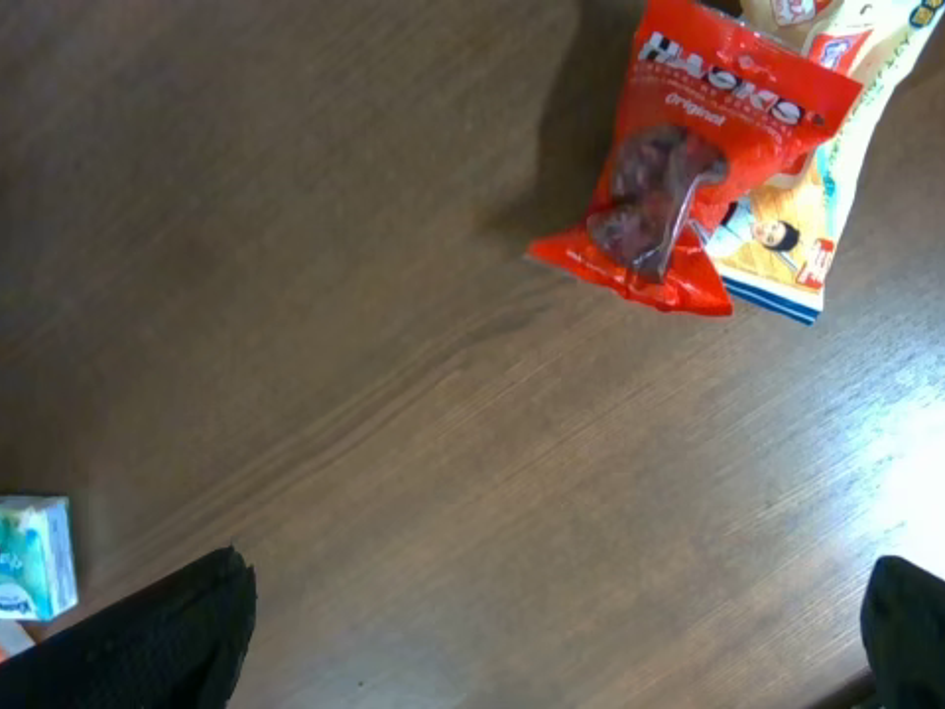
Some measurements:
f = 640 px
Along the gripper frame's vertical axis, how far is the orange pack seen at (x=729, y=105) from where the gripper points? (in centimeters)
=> Move the gripper 5.3 cm up.
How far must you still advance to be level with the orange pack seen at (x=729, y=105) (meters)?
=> It's 0.255 m.
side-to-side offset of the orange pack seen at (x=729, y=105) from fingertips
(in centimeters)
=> 8.1 cm right, more or less.
